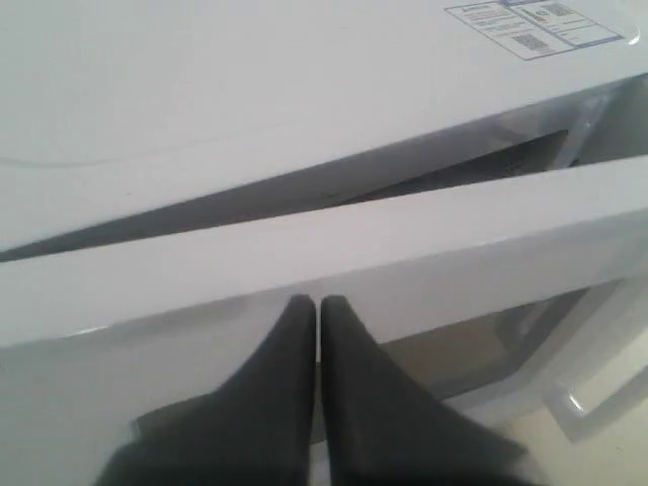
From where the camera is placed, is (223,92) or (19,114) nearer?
(19,114)

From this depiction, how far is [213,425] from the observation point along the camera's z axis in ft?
0.205

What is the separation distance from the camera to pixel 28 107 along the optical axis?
18.3 cm

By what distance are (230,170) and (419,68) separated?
123mm

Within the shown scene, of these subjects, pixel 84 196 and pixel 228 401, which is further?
pixel 84 196

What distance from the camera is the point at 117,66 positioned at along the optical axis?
211mm

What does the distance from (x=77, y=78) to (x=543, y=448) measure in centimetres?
39.5

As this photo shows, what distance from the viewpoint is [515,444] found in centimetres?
38.1

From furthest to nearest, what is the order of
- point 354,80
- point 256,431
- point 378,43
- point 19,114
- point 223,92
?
point 378,43 → point 354,80 → point 223,92 → point 19,114 → point 256,431

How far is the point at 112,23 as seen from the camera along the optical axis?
0.780 feet

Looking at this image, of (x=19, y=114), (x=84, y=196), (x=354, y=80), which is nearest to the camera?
(x=84, y=196)

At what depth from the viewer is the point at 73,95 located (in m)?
0.192

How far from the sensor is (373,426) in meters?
0.061

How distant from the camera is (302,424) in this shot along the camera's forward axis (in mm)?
62

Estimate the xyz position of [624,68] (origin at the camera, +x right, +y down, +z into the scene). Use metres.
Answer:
(0.165, -0.083, 0.275)

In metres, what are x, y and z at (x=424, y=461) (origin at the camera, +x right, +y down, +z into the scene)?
(0.011, 0.025, 0.051)

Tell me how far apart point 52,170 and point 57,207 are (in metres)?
0.018

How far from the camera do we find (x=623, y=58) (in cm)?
28.5

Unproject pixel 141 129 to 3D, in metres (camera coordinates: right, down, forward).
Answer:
(-0.066, -0.033, 0.183)

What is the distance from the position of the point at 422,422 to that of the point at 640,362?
478 mm

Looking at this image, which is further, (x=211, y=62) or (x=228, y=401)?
(x=211, y=62)

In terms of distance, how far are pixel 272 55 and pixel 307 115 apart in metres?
0.053

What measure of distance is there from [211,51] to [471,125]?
0.401 ft
